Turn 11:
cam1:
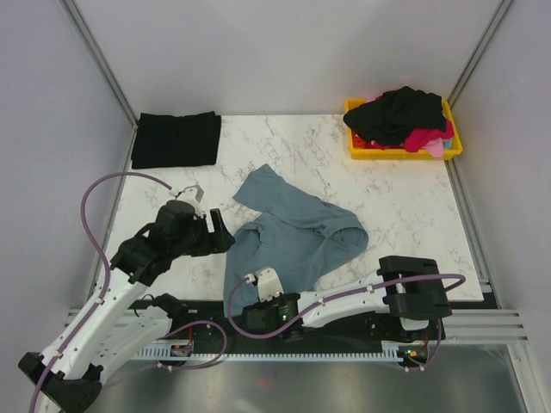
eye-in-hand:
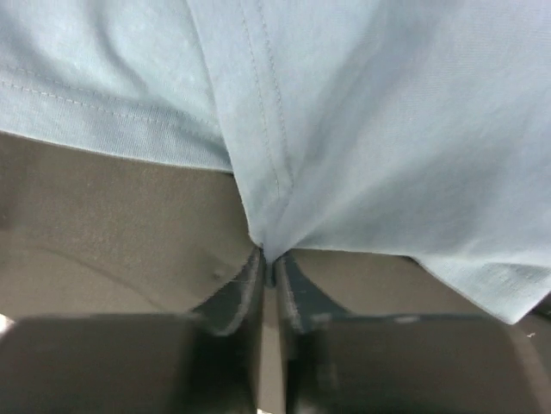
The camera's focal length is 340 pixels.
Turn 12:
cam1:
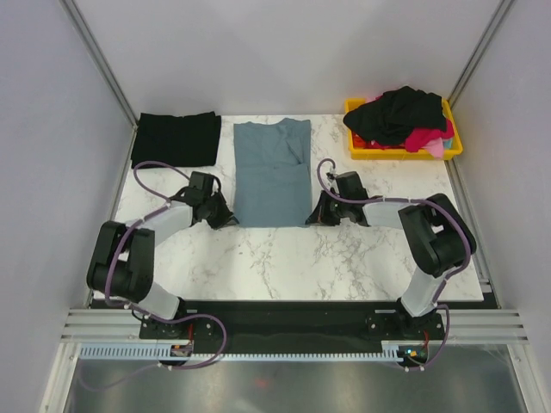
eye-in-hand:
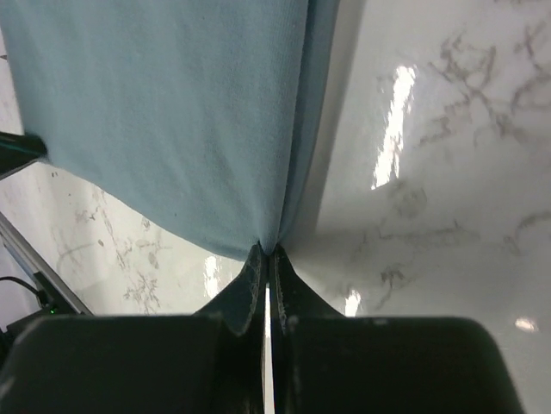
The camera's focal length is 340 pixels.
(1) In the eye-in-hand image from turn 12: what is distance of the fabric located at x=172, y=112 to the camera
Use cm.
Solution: 16.1 cm
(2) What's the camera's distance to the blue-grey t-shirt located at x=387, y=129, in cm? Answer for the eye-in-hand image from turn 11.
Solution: 12.7 cm
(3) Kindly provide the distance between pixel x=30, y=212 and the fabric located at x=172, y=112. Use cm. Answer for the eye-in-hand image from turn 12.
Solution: 40.1 cm
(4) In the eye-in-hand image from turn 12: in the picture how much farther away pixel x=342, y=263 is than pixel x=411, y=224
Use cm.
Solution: 2.3 cm
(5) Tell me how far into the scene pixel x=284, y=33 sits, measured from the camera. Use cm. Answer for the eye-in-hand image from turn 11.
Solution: 11.8 cm
